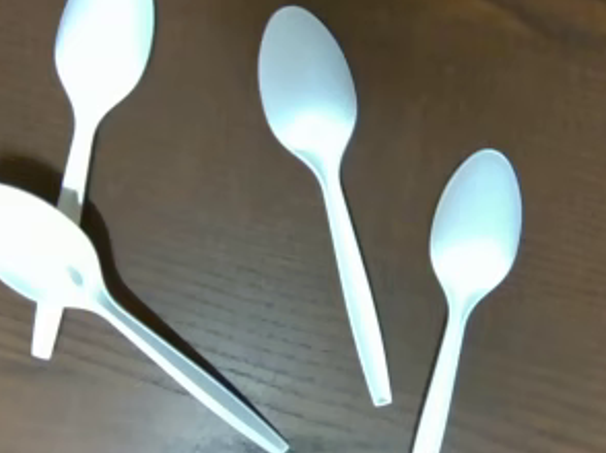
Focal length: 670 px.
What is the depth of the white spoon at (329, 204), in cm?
27.6
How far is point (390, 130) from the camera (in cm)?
27.4
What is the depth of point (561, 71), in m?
0.27
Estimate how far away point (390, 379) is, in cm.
29.2
